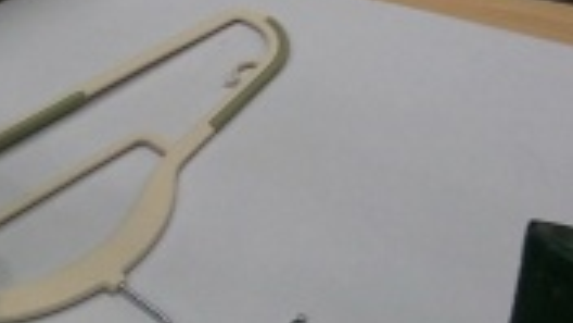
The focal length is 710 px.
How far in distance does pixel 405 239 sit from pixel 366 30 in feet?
0.595

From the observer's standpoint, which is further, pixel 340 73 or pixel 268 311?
pixel 340 73

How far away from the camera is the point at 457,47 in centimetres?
42.9

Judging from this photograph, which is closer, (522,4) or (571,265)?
(571,265)

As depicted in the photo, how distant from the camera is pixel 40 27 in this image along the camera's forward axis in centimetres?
45.4

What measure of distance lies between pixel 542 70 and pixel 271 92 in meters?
0.142

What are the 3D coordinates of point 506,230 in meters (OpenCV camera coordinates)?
(0.087, 0.028, 0.306)

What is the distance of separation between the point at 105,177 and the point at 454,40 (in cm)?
22.0

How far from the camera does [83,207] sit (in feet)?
1.021

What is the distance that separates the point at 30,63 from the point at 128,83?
70mm

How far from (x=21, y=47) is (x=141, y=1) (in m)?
0.092

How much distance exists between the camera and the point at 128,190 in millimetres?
322

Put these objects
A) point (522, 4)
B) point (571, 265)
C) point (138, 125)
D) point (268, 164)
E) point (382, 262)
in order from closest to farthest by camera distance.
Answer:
point (571, 265), point (382, 262), point (268, 164), point (138, 125), point (522, 4)

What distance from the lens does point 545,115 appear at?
372mm

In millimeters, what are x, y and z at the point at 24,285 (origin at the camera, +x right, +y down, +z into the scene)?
(-106, 50, 271)

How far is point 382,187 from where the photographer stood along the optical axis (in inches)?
12.87

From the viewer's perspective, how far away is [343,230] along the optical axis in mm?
304

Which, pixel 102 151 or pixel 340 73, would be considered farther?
pixel 340 73

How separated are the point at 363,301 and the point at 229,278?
2.02 inches

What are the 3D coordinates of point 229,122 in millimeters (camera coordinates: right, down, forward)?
(-30, -20, 367)

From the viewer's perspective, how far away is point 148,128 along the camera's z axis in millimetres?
362

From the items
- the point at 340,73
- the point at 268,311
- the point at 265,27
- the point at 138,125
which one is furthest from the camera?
the point at 265,27

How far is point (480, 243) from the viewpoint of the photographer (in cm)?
30.0
